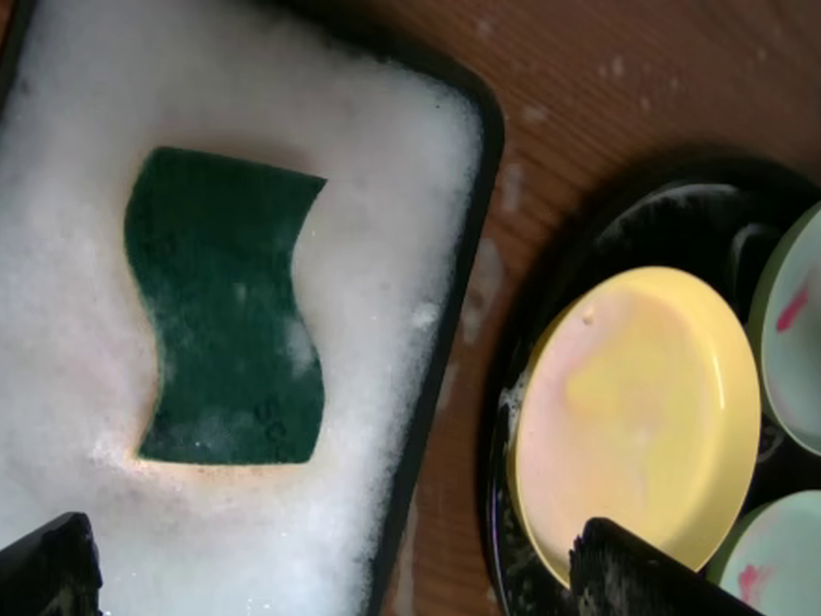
How far must the end effector travel sideways and vertically to aim directly at the green sponge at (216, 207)? Use a full sentence.
Move 4.3 cm to the left and 1.7 cm up to align with the green sponge.
How much does the wrist need to advance for the fingertips to be even with the green sponge? Tell me briefly.
The green sponge: 14.8 cm.
How far across, left or right, is the yellow plate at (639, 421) from the jaws? Tell me briefly.
My estimate is 17.4 cm to the right.
How far ahead along the tool axis is the yellow plate from the TCP? Tell me briefly.
About 21.9 cm, forward only.
